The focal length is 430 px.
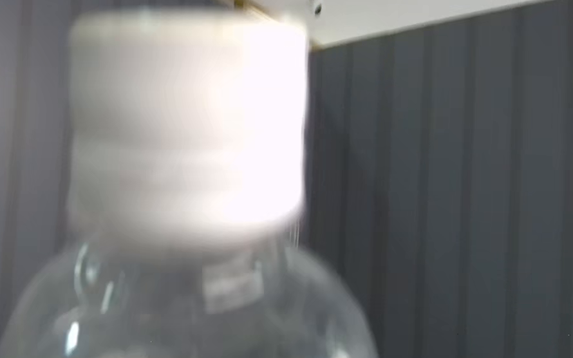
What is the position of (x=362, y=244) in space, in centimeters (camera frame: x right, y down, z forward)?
(11.7, 10.3, 77.7)

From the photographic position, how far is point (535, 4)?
699mm

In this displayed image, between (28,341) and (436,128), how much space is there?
2.382ft

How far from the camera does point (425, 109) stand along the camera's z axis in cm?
75.4

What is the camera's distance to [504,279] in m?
0.688

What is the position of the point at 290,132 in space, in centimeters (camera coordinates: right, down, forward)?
(0.0, -0.8, 8.8)

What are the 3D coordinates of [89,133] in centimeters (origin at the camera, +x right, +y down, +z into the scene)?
(-3.8, -0.8, 7.8)

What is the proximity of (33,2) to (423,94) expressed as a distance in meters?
0.586

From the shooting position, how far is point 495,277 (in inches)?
27.29

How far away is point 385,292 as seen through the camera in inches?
29.70

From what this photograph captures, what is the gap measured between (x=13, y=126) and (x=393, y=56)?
24.05 inches

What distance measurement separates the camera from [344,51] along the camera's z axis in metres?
0.823

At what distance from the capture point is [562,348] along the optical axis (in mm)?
655

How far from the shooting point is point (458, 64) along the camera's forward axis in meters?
0.738

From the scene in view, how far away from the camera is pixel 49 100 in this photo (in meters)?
0.411
